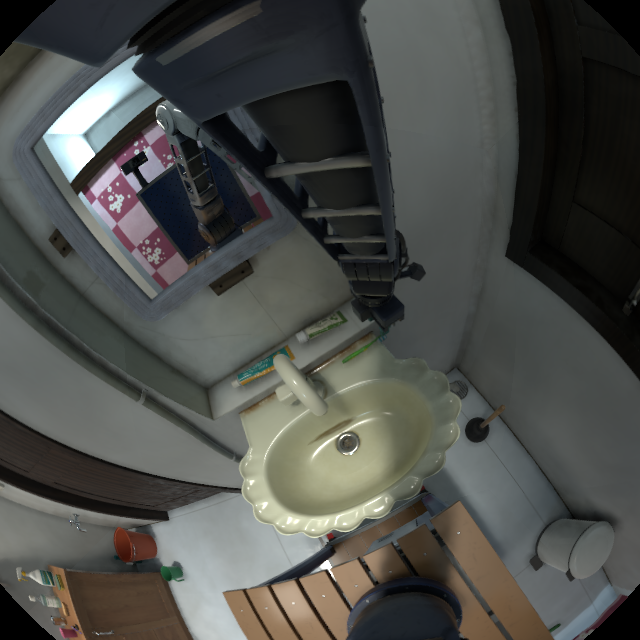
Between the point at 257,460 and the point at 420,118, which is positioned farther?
the point at 257,460

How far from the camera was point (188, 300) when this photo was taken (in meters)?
0.47

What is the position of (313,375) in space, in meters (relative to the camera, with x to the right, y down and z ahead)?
(-0.016, 0.138, 0.612)

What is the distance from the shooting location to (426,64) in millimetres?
234

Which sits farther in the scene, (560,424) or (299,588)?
(560,424)

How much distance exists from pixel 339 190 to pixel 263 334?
0.52 meters

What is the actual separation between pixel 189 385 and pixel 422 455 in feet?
1.90

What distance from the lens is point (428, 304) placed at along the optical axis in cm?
68.1

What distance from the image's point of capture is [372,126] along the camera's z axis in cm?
7.6

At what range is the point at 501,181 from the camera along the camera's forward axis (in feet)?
1.41

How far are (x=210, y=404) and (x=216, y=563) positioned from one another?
133.2 cm

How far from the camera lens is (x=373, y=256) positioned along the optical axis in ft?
0.90

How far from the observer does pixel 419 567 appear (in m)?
0.26

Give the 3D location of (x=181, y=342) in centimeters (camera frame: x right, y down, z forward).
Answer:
(-32.3, 5.3, 52.1)

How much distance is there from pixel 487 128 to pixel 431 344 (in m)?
0.74

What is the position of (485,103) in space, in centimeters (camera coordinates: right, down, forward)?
(35.5, -46.5, 30.5)

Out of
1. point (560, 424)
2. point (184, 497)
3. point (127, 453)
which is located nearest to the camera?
point (127, 453)

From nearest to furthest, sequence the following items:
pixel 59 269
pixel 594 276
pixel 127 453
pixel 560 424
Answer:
pixel 59 269, pixel 594 276, pixel 127 453, pixel 560 424

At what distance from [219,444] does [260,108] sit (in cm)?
83.0

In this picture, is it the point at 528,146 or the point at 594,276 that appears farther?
the point at 594,276

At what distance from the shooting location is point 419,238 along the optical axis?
494 millimetres

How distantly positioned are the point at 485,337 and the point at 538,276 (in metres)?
0.46

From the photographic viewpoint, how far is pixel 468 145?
376 mm
